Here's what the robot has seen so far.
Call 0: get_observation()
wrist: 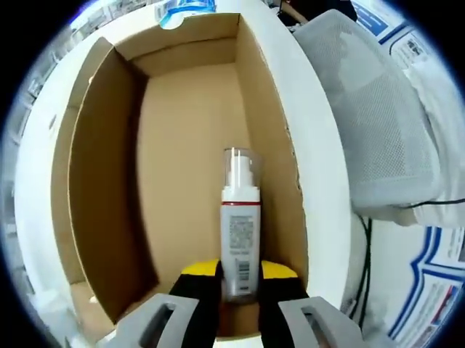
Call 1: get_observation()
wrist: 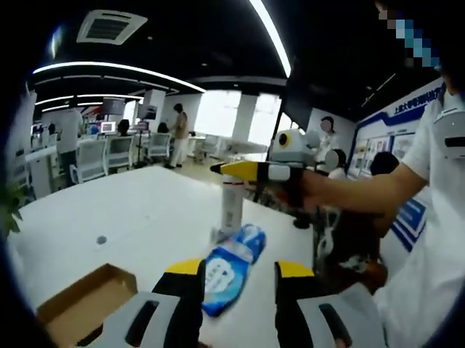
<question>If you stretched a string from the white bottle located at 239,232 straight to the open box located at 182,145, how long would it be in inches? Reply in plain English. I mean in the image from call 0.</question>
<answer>A straight line from the white bottle located at 239,232 to the open box located at 182,145 would be 4.4 inches long.</answer>
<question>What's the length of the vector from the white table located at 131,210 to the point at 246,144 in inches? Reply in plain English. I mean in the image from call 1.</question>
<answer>In the real scene, the white table located at 131,210 and the point at 246,144 are separated by 174.9 inches, point to point.</answer>
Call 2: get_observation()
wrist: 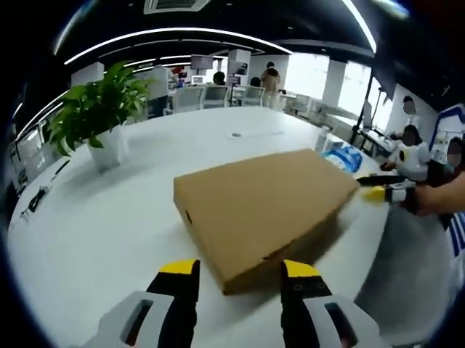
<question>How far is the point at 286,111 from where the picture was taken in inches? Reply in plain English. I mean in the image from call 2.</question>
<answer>The point at 286,111 has a depth from the camera of 168.2 inches.</answer>
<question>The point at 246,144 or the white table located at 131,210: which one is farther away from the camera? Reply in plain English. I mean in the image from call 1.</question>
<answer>Comparing how far the point at 246,144 and the white table located at 131,210 are from the camera, the farther is the point at 246,144.</answer>
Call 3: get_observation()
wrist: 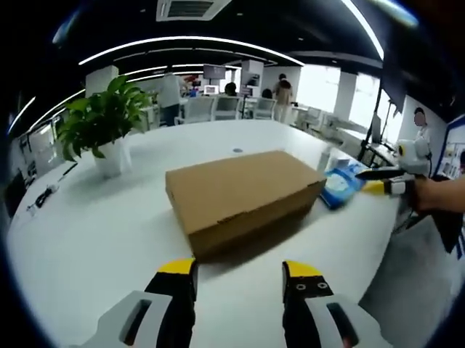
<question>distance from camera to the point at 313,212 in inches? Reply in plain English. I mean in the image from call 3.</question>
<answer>The point at 313,212 has a depth from the camera of 13.5 inches.</answer>
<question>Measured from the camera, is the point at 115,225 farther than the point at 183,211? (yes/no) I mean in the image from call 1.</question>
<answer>No.</answer>
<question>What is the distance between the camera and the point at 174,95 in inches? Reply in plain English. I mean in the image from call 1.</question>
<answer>The picture puts the point at 174,95 at a depth of 198.0 inches.</answer>
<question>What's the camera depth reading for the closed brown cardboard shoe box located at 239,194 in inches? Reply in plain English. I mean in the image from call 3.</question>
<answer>The z-distance from the camera to the closed brown cardboard shoe box located at 239,194 is 9.2 inches.</answer>
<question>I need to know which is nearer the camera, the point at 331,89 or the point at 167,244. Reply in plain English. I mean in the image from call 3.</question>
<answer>Between the point at 331,89 and the point at 167,244, the one that comes first in depth is the point at 167,244.</answer>
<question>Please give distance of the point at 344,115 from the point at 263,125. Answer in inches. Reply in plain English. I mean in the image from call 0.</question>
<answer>The straight-line distance between the point at 344,115 and the point at 263,125 is 7.9 inches.</answer>
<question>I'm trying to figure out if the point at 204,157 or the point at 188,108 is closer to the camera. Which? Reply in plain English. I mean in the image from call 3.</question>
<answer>Of the point at 188,108 and the point at 204,157, the one nearer the lens is the point at 204,157.</answer>
